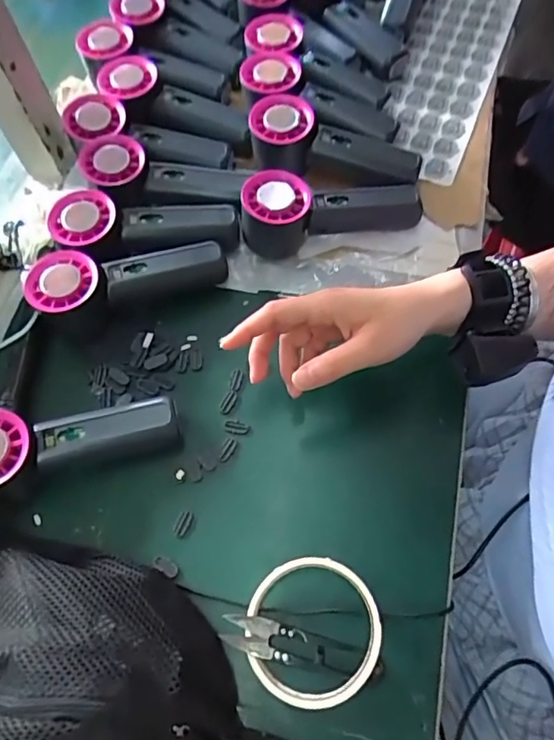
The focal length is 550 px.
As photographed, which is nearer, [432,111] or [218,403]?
[218,403]

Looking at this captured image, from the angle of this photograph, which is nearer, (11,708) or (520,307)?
(11,708)

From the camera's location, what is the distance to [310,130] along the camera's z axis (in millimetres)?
495

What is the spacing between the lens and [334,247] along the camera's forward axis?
50.1 cm

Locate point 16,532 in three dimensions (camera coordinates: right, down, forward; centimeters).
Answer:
(-19.1, 12.0, 40.3)

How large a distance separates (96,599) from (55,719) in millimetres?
64

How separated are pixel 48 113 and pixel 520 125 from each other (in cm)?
61.9

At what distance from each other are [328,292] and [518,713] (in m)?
0.341

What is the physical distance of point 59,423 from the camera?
0.398 meters

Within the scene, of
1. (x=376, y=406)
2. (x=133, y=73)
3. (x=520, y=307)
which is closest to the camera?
(x=520, y=307)

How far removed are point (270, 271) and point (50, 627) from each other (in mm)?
321

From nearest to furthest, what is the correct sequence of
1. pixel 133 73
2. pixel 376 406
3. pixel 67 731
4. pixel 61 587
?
pixel 67 731
pixel 61 587
pixel 376 406
pixel 133 73

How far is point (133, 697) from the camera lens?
0.301 m

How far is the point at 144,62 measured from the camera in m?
0.550

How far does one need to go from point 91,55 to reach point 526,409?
1.832 ft

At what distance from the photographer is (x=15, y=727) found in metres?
0.295

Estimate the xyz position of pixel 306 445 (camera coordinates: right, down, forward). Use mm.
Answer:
(24, 60, 437)

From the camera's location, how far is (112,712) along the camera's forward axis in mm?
295

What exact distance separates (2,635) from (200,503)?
5.76 inches

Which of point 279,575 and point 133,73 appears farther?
point 133,73

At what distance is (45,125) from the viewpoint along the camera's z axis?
50.8 cm

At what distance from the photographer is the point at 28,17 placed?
825mm

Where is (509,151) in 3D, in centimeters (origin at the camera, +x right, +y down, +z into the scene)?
(32.6, -30.6, 77.0)
